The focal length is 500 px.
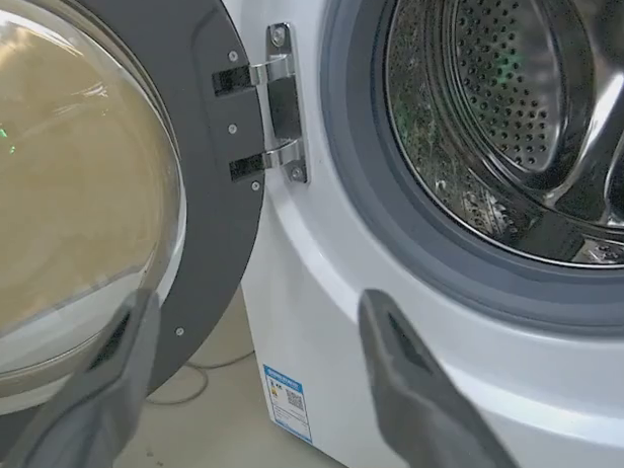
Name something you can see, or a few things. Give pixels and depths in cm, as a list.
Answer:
- door [201,49]: 38.9 cm

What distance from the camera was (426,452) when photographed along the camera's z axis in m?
0.076

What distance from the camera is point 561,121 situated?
27.43 inches

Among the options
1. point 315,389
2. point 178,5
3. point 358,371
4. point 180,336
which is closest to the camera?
point 178,5

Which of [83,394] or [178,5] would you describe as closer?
[83,394]

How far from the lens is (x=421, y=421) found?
7.9 cm

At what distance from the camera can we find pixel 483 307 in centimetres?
42.2

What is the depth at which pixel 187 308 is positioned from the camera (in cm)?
44.2

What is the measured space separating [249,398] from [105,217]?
21.15 inches

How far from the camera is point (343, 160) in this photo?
1.481 ft

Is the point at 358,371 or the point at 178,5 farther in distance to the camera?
the point at 358,371

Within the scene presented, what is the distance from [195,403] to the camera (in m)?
0.804

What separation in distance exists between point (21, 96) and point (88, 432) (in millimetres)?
308

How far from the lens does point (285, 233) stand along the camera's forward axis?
1.685ft

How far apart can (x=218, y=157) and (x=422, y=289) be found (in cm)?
21.3

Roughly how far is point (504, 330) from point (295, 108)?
259 millimetres

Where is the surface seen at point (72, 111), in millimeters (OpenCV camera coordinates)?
(-161, -83, 325)

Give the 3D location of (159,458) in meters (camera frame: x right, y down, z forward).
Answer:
(-0.229, 0.340, 0.704)
